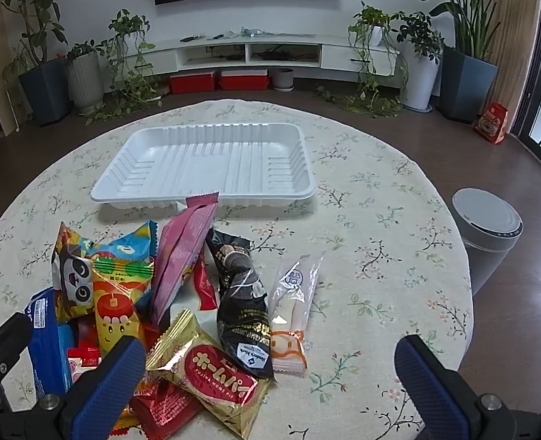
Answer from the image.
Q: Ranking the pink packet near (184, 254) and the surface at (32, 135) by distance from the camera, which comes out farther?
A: The surface at (32, 135).
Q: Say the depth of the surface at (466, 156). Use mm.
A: 1536 mm.
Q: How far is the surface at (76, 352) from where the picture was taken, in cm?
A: 18.5 cm.
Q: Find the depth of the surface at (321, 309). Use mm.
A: 260 mm.
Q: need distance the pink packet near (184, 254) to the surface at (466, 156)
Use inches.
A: 73.0 in.
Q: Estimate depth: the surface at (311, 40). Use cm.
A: 180.4 cm.
